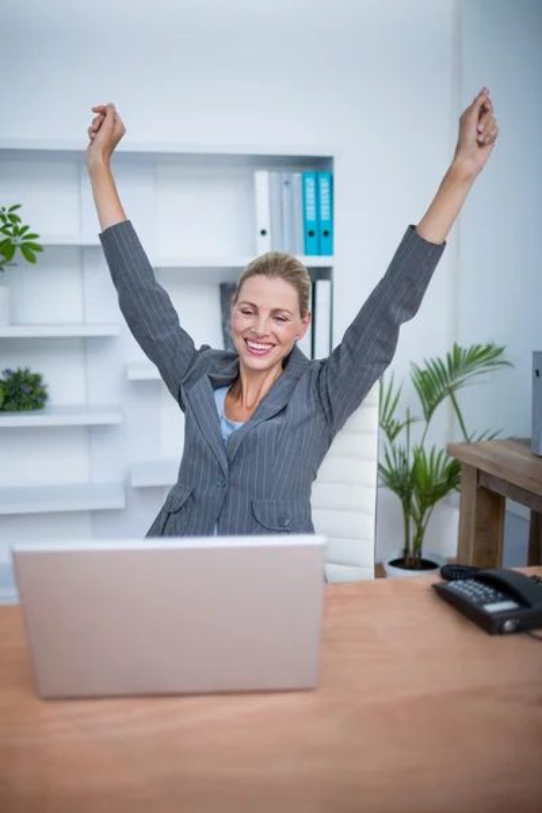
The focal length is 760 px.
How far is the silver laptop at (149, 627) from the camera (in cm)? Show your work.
Edge pixels: (23, 621), (322, 612)
Physical span: about 33.4 cm
Span in pixels = sqrt((322 - 23)^2 + (621 - 612)^2) = 299 px
Distance from the camera = focal length * physical span / span in pixels = 760 * 33.4 / 299 = 84.9 cm
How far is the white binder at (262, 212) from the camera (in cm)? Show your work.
Edge pixels: (261, 169), (263, 254)
Physical span: about 32.7 cm
Span in pixels = sqrt((263 - 261)^2 + (254 - 169)^2) = 85 px
Distance from the camera = focal length * physical span / span in pixels = 760 * 32.7 / 85 = 292.4 cm
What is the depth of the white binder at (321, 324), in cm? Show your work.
Edge pixels: (322, 279), (322, 358)
Physical span: about 31.1 cm
Span in pixels = 358 - 279 = 79 px
Distance from the camera = focal length * physical span / span in pixels = 760 * 31.1 / 79 = 299.2 cm
